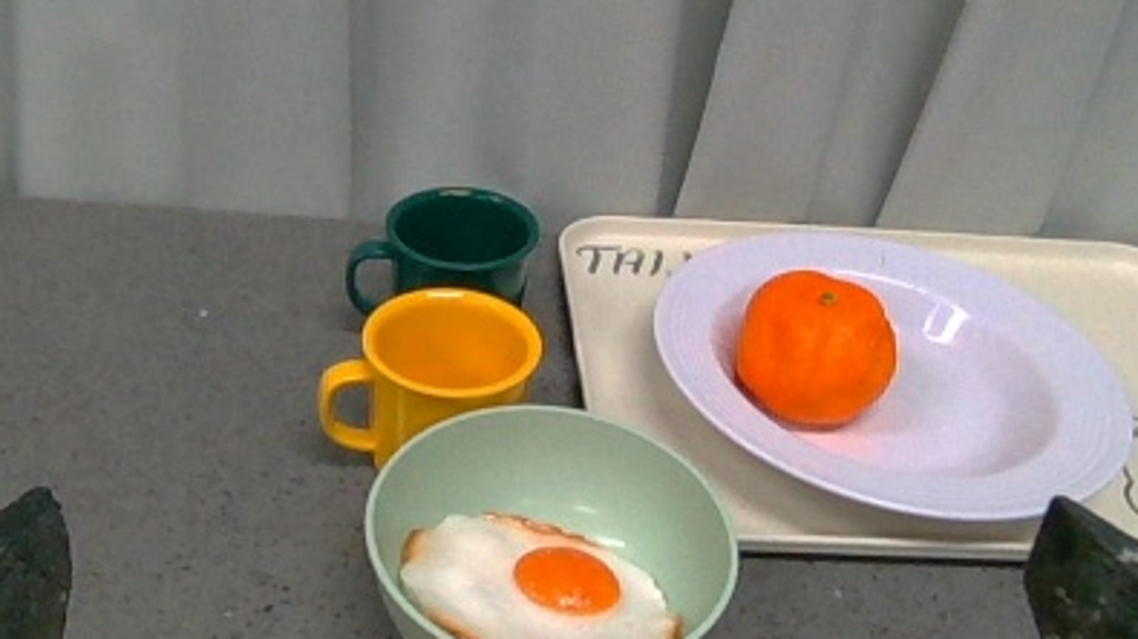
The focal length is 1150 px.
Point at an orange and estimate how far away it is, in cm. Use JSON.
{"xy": [816, 346], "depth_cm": 52.9}
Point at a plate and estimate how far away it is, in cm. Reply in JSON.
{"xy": [1001, 418], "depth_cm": 57.8}
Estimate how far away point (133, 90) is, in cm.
68.2
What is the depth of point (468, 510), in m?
0.469
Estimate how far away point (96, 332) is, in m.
0.608
